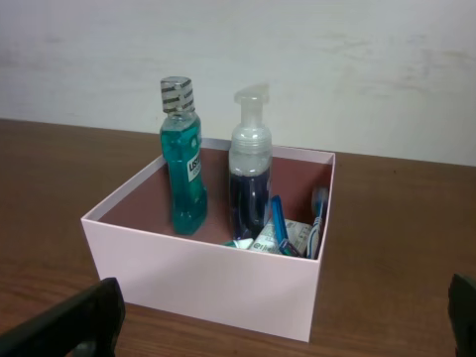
L/R offset from the jaws to the box @ 201,273 = 6.0cm left.
the box @ 201,273 along-axis offset from fingertips = 12.5cm.
